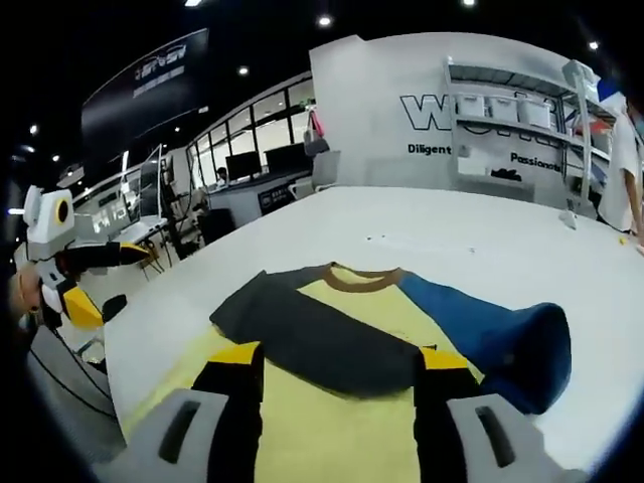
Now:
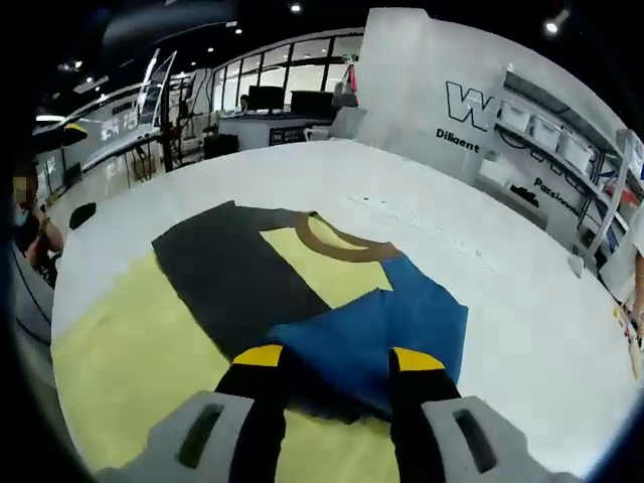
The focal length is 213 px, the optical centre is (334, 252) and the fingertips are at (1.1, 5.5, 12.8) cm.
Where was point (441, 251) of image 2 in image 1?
[445, 257]
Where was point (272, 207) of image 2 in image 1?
[298, 268]
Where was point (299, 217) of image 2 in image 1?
[323, 270]
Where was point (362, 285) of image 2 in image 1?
[390, 306]
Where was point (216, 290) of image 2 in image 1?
[285, 339]
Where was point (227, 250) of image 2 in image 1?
[280, 309]
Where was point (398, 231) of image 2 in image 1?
[403, 256]
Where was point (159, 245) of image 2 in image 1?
[219, 318]
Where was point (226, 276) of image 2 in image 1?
[288, 327]
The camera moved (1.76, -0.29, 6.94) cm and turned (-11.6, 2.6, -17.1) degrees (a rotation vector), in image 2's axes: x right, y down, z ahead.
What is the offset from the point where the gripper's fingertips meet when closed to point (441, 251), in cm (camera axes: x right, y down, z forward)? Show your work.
Same point in image 1: (445, 257)
Lens distortion: too large to triangulate
Depth by eye ≈ 29.3 cm
Right of the camera ≈ 16.1 cm
Down from the camera ≈ -0.2 cm
Offset = (right, down, depth) − fingertips = (16.1, -0.2, 29.3) − (1.1, 5.5, 12.8) = (15.0, -5.7, 16.5) cm
If I closed now, would that point be between the fingertips? no
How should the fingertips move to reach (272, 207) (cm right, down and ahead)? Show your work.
Same point in image 1: (298, 268)
Lens distortion: too large to triangulate
Depth by eye ≈ 31.9 cm
Right of the camera ≈ -9.8 cm
Down from the camera ≈ -7.1 cm
Offset = (right, down, depth) − fingertips = (-9.8, -7.1, 31.9) − (1.1, 5.5, 12.8) = (-10.9, -12.6, 19.1) cm
If I closed now, would that point be between the fingertips? no
